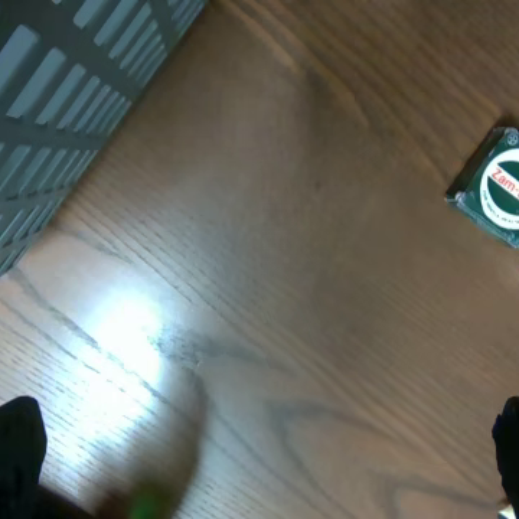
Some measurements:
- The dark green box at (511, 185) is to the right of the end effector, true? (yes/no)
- yes
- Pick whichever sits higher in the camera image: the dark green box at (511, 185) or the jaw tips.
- the dark green box at (511, 185)
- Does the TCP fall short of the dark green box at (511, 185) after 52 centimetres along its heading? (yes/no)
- no
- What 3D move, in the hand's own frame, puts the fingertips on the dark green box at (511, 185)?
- 17.2 centimetres to the right; 2.4 centimetres down; 24.6 centimetres forward
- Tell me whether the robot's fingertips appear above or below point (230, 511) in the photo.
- above
